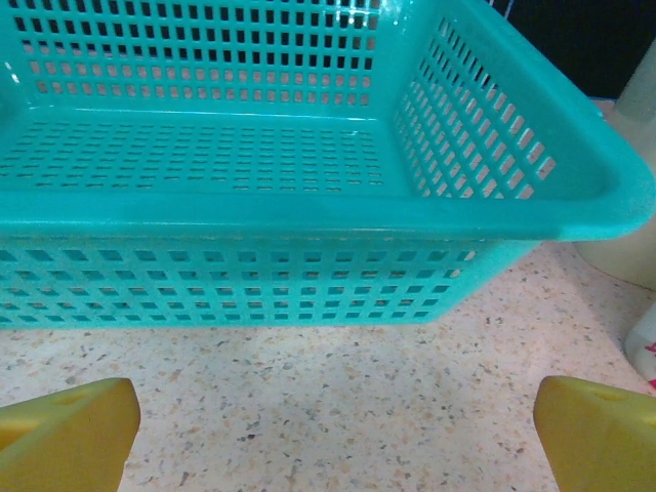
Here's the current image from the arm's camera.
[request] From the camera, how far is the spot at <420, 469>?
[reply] Close to 0.158 m.
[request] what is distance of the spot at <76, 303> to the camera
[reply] 0.158 m.
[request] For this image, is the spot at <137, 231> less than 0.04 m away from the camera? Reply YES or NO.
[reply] NO
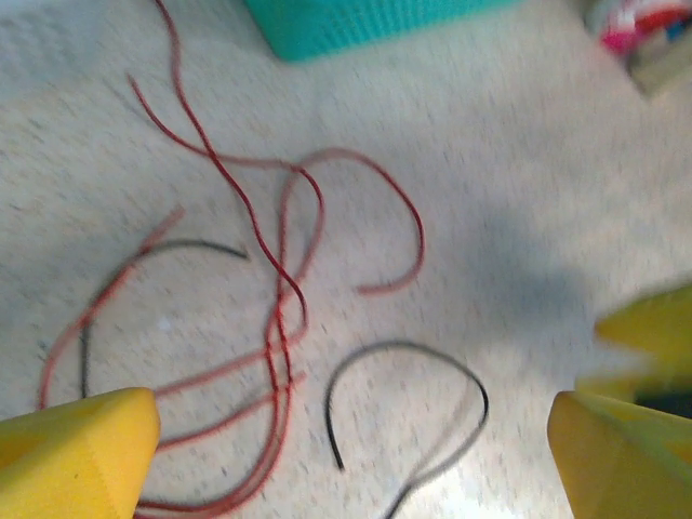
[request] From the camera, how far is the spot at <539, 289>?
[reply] Close to 0.347 m.
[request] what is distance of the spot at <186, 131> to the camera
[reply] 0.294 m.
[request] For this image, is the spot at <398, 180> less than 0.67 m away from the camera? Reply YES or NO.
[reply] YES
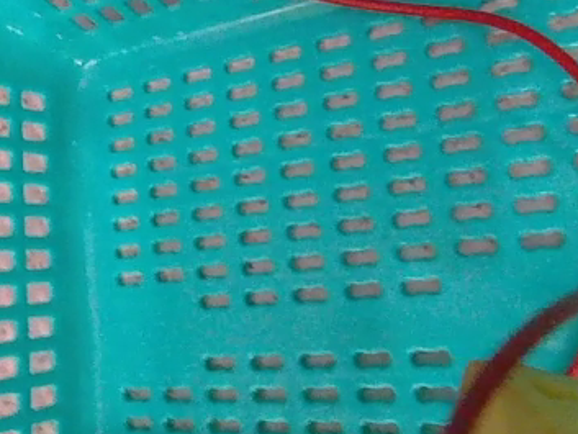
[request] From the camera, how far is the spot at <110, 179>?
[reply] Close to 0.210 m.
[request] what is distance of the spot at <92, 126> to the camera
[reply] 0.211 m.
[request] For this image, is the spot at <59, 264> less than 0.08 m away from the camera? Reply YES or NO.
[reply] NO
